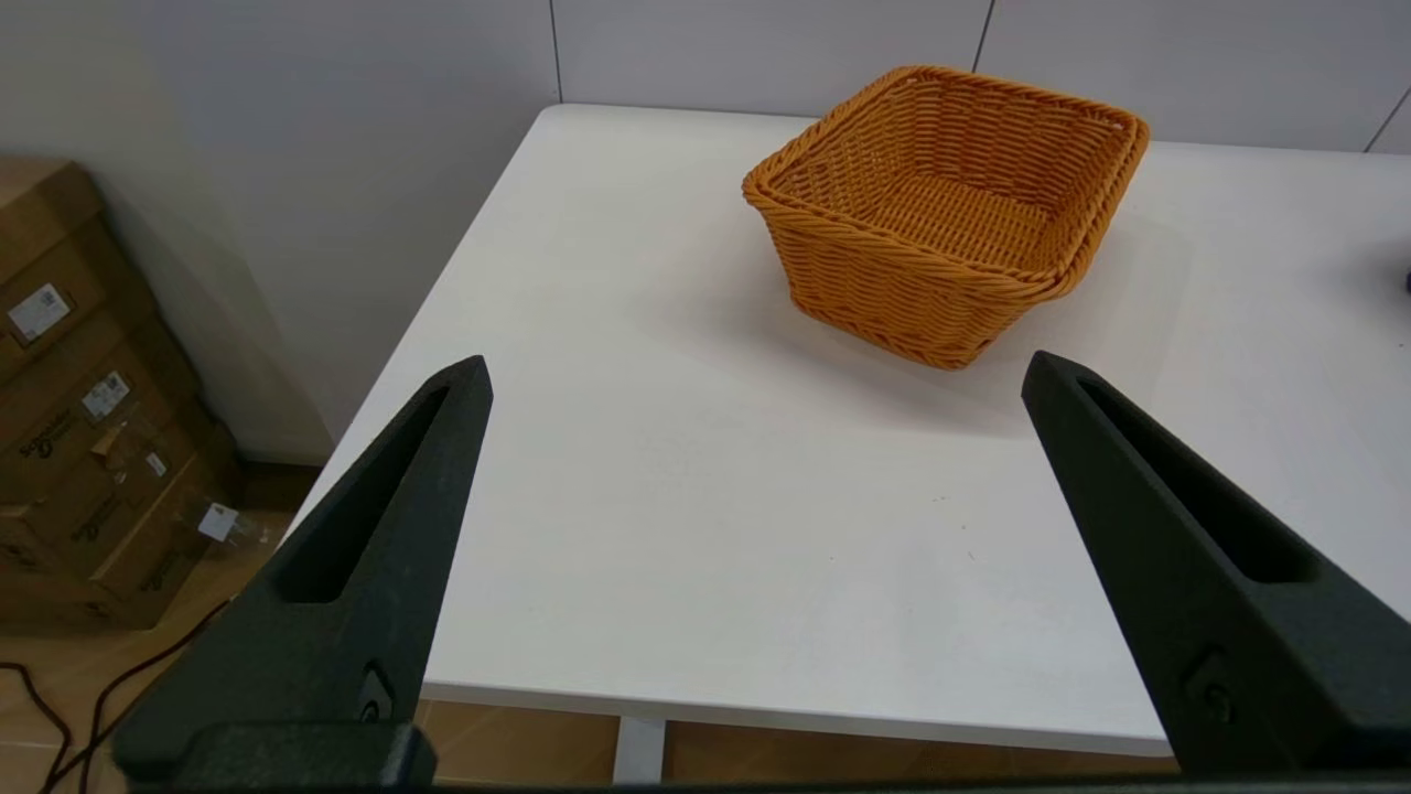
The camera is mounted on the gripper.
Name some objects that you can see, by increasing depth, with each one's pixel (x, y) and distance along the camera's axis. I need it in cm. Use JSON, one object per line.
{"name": "brown wicker basket", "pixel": [932, 208], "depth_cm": 54.8}
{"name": "brown cardboard box", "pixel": [42, 302], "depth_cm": 78.5}
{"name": "brown cardboard box", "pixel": [54, 416], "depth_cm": 82.4}
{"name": "brown cardboard box", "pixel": [73, 530], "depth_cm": 87.2}
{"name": "brown cardboard box", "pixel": [144, 572], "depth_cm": 98.1}

